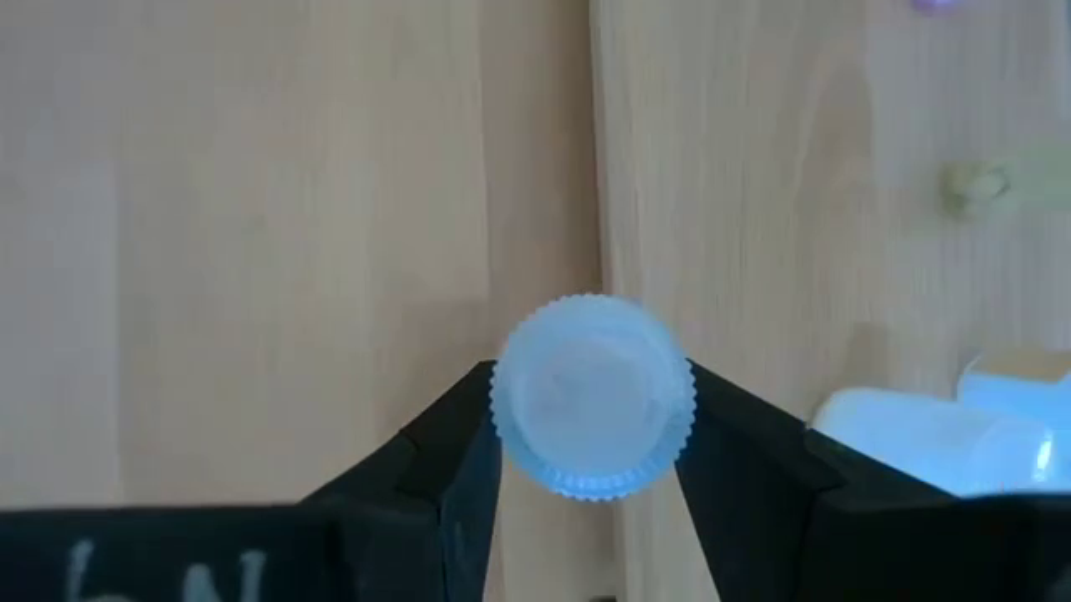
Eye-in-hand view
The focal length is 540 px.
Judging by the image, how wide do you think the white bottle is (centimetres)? 3.2 centimeters
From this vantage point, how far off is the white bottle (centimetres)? 8.4 centimeters
